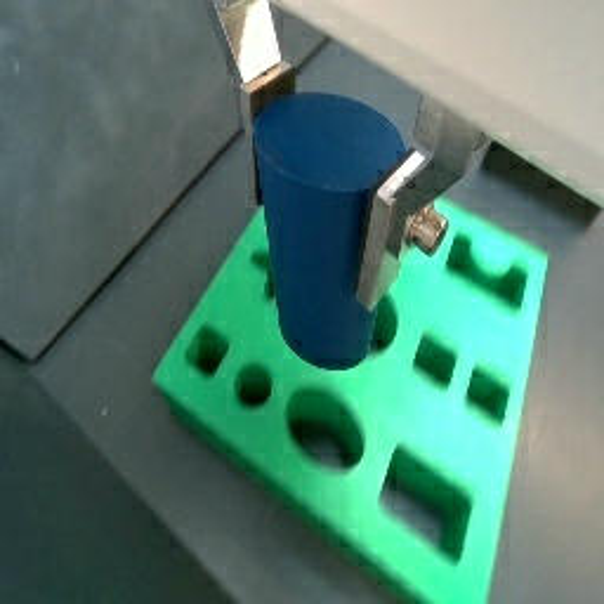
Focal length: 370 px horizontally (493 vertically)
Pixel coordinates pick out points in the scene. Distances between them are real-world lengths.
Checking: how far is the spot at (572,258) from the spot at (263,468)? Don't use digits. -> three hundred forty-nine millimetres
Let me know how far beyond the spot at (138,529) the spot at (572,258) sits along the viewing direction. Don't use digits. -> one hundred forty-one millimetres
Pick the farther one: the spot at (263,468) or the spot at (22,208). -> the spot at (22,208)
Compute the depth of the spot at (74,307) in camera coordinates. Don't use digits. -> three hundred twenty-four millimetres
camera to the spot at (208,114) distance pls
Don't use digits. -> four hundred seven millimetres
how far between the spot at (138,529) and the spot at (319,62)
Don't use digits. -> four hundred sixty-eight millimetres
